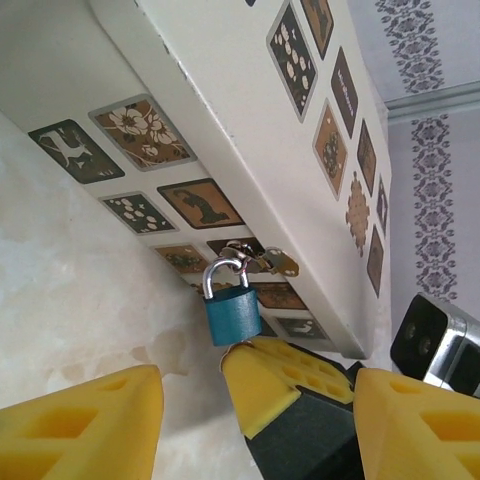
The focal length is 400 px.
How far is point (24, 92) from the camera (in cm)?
13.0
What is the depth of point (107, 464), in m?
0.06
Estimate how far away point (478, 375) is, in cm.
17.3
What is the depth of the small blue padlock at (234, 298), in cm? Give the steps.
Actual size ≈ 2.5 cm
Endpoints: (205, 305), (256, 294)
Apparent size = √((256 - 205)² + (305 - 294)²) = 52 px
Depth = focal length · actual size / apparent size = 400 · 2.5 / 52 = 19.2 cm
